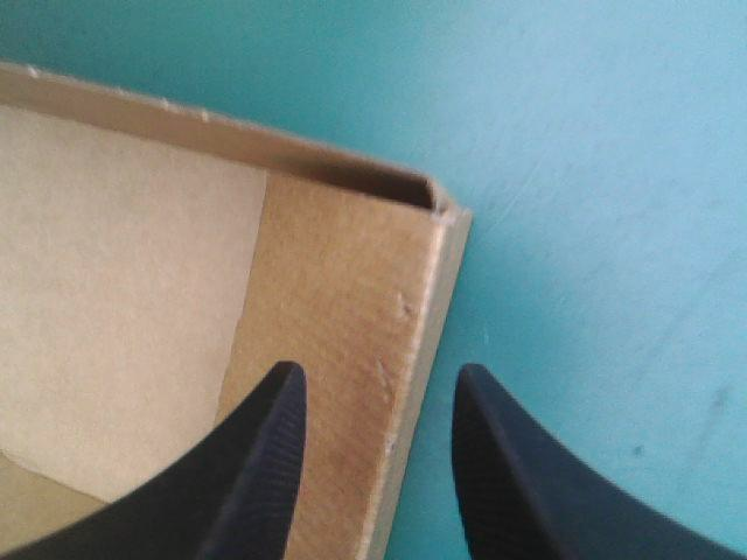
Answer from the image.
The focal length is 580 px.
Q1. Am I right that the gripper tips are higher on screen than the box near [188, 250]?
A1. No.

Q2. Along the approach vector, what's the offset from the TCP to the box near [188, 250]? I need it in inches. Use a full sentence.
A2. The forward distance from the fingertips along the gripper's pointing direction to the box near [188, 250] is 6.2 inches.

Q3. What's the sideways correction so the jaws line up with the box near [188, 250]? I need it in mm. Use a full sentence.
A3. The side-to-side move that centers the gripper on the box near [188, 250] is 90 millimeters to the left.

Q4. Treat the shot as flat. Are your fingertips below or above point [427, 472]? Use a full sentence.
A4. The fingertips appear above point [427, 472] in the shot.

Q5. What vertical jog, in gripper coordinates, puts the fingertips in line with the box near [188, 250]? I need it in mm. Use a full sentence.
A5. For the arm to point straight at the box near [188, 250], its up/down shift in the gripper's frame is 24 millimeters down.

